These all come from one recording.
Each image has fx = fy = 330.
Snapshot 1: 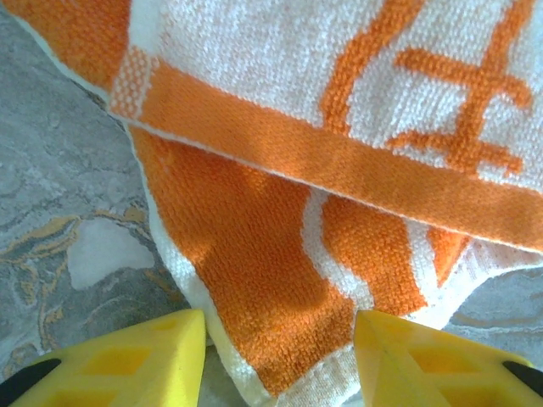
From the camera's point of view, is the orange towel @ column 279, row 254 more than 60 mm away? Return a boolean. true
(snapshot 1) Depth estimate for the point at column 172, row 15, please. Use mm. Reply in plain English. The depth is 74 mm.
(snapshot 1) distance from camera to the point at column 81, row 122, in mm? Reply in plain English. About 88 mm.
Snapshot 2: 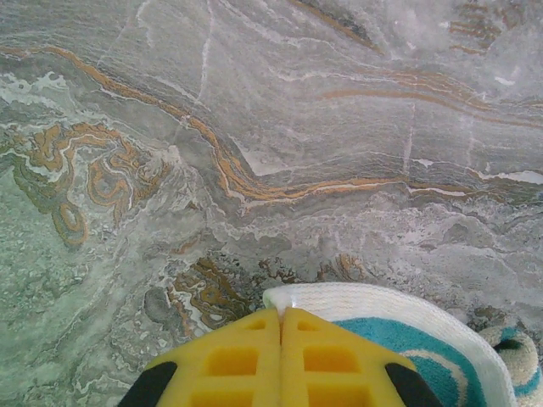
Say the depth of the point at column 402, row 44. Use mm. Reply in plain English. The camera is 167 mm from the point at column 402, row 44.
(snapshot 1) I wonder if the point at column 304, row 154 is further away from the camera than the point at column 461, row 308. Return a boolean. false
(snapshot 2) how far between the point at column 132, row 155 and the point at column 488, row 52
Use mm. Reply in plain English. They're about 192 mm apart.
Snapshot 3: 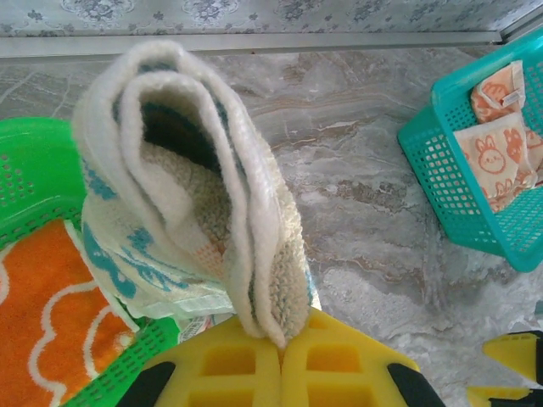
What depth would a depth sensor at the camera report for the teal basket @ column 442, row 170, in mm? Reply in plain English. Somewhere near 436 mm.
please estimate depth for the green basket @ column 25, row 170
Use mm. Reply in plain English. Looks like 256 mm.
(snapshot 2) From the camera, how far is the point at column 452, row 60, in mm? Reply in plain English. 175 mm, roughly.
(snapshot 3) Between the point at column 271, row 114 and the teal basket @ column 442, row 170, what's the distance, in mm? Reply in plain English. Looks like 234 mm.
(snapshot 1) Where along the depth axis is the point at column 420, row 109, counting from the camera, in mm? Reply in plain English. Its depth is about 79 mm.
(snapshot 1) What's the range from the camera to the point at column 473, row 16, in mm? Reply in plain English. 76 mm.
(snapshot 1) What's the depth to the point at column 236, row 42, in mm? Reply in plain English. Close to 78 mm.
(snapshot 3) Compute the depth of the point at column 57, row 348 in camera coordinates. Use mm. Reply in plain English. The camera is 264 mm from the point at column 57, row 348.
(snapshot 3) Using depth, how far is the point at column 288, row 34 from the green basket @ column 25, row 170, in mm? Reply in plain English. Just about 356 mm.
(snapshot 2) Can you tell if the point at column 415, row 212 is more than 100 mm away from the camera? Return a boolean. true
